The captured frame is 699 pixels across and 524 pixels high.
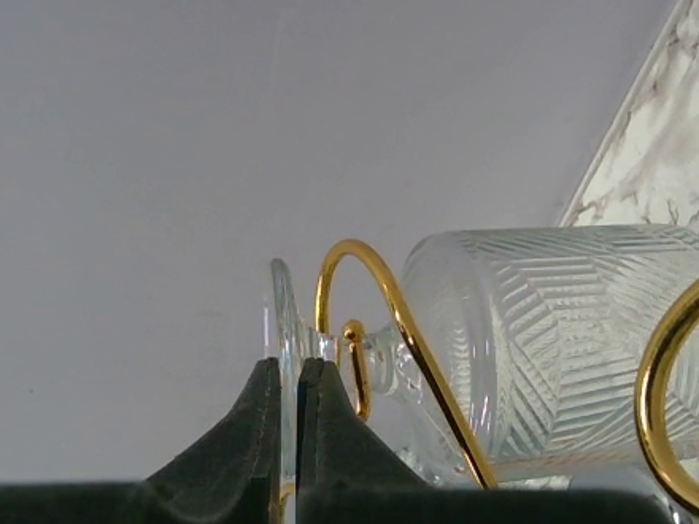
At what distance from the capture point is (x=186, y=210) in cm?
50.3

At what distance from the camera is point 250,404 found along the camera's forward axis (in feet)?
0.360

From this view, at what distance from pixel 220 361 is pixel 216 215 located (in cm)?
18.6

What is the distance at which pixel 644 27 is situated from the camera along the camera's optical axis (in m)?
0.499

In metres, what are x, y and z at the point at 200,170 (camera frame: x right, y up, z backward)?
(-0.115, 0.070, -0.483)

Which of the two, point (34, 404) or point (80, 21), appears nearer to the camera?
point (80, 21)

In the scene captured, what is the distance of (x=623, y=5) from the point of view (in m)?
0.483

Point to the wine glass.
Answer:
(564, 335)

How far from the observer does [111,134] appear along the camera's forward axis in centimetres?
44.4

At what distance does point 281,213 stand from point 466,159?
16.4 cm

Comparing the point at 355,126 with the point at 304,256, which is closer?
the point at 355,126

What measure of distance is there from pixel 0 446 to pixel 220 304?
29.3cm

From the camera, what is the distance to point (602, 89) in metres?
0.530

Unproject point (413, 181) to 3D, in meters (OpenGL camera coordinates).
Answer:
(0.055, 0.069, -0.544)

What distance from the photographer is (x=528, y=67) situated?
0.498 metres

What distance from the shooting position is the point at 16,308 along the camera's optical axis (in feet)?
1.709

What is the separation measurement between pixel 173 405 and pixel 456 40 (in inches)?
18.05

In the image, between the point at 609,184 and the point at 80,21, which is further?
the point at 609,184
